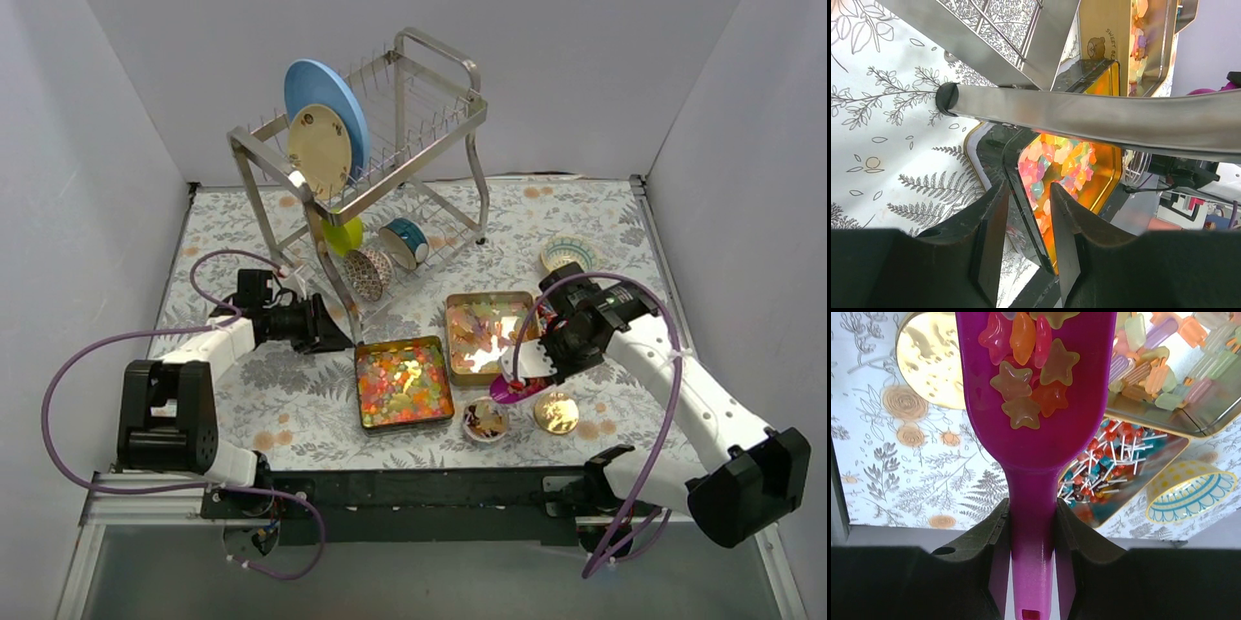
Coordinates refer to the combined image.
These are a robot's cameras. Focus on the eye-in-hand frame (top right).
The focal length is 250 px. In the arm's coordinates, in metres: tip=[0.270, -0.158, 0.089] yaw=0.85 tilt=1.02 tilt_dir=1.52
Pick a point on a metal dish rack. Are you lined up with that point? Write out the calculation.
Metal dish rack: at (1100, 119)
Going straight down, the gripper lands at: (954, 160)
Error right in the image: about -0.009 m, after correcting for the viewing angle (in raw pixels, the point is right of the landing spot)
Error up in the image: about 0.047 m
Image right, in the arm's axes = (cos(yaw), sin(yaw)) = (cos(0.85), sin(0.85)) = (0.660, 0.751)
Image up, in the arm's axes = (-sin(yaw), cos(yaw)) = (-0.751, 0.660)
Move = error right * image right + error up * image up = -0.009 * (0.660, 0.751) + 0.047 * (-0.751, 0.660) = (-0.041, 0.024) m
Goal = tip + move = (0.270, -0.158) + (-0.041, 0.024) = (0.229, -0.134) m
Distance to move = sqrt((-0.041)^2 + 0.024^2) = 0.048 m
Lined up (within 0.02 m)? 0.048 >= 0.02, so no
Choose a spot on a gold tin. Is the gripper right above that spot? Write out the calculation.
Gold tin: at (1106, 173)
Going straight down, the gripper lands at: (954, 160)
Error right in the image: about 0.218 m
Error up in the image: about -0.072 m
Image right, in the arm's axes = (cos(yaw), sin(yaw)) = (cos(0.85), sin(0.85)) = (0.660, 0.751)
Image up, in the arm's axes = (-sin(yaw), cos(yaw)) = (-0.751, 0.660)
Move = error right * image right + error up * image up = 0.218 * (0.660, 0.751) + (-0.072) * (-0.751, 0.660) = (0.198, 0.116) m
Goal = tip + move = (0.270, -0.158) + (0.198, 0.116) = (0.468, -0.042) m
Distance to move = sqrt(0.198^2 + 0.116^2) = 0.229 m
Lined up (within 0.02 m)? 0.229 >= 0.02, so no
